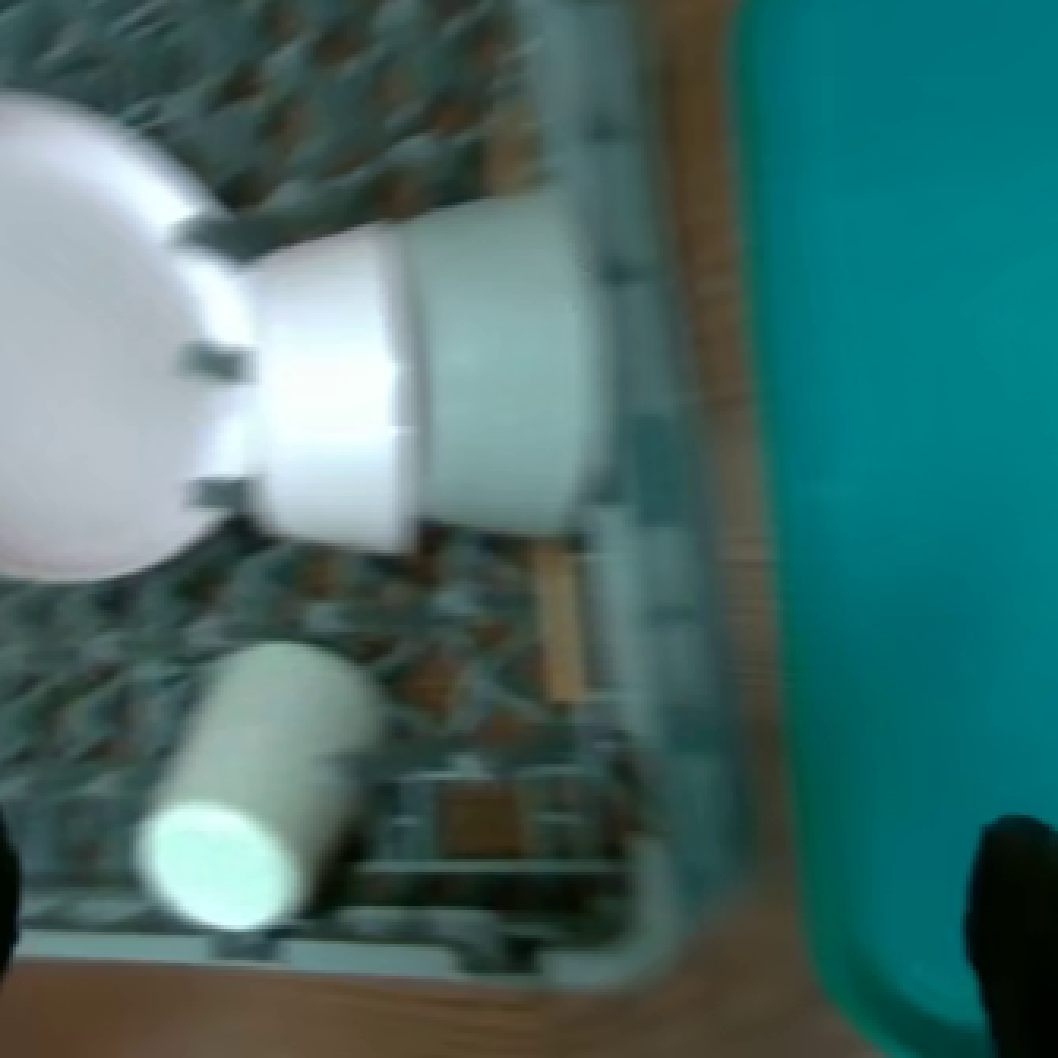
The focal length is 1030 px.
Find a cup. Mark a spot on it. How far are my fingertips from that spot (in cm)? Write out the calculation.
Where the fingertips would meet: pixel (486, 855), depth ~ 9.5 cm
Cup: pixel (257, 794), depth ~ 35.6 cm
Forward = object depth - fingertip depth = 35.6 - 9.5 = 26.1 cm
Right of the fingertips ~ -8.2 cm
Down from the fingertips ~ 7.1 cm
Distance = sqrt(forward**2 + right**2 + down**2) = sqrt(26.1**2 + (-8.2)**2 + 7.1**2) = 28.3 cm
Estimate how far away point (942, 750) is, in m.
0.35
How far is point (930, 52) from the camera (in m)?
0.37
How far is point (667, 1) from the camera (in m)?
0.42
